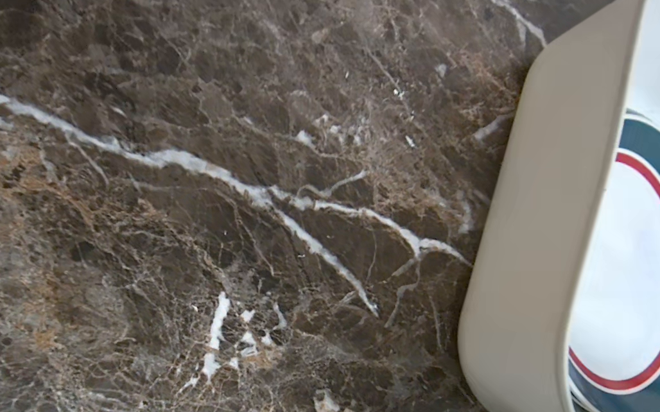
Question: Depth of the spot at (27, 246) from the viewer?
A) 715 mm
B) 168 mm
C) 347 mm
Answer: B

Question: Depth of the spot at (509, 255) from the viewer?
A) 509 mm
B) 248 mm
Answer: B

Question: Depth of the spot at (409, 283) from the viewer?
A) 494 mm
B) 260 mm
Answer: B

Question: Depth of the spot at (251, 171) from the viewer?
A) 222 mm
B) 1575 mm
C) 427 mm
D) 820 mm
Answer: A

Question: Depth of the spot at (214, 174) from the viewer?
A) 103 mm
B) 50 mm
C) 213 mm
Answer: C

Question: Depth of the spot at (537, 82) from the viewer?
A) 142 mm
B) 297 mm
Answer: B

